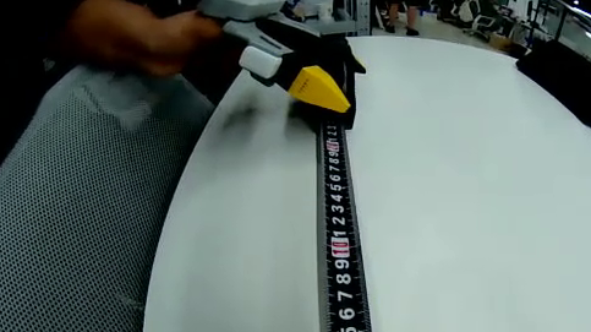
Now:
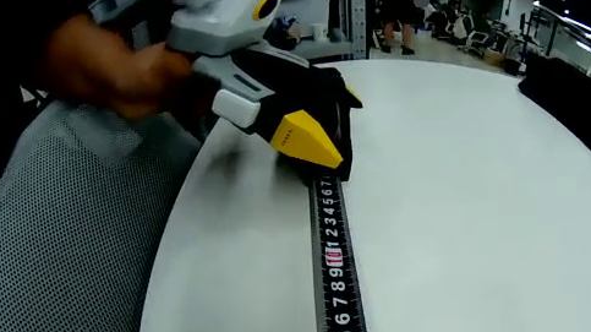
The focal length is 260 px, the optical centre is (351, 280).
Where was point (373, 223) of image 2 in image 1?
[375, 164]
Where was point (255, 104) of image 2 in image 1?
[277, 59]
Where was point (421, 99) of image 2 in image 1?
[422, 72]
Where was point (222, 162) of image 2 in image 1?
[238, 116]
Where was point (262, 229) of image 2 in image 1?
[275, 169]
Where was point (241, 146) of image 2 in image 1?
[256, 104]
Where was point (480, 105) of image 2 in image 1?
[478, 80]
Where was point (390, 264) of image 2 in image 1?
[390, 195]
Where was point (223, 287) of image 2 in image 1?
[238, 215]
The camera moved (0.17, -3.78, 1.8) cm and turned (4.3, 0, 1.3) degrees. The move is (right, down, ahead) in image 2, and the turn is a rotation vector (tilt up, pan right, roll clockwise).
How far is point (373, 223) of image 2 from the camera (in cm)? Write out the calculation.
In image 1: (375, 164)
Lens distortion: too large to triangulate
Estimated depth ≈ 18.1 cm
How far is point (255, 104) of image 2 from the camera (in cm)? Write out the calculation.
In image 1: (277, 59)
Lens distortion: too large to triangulate
Estimated depth ≈ 12.8 cm
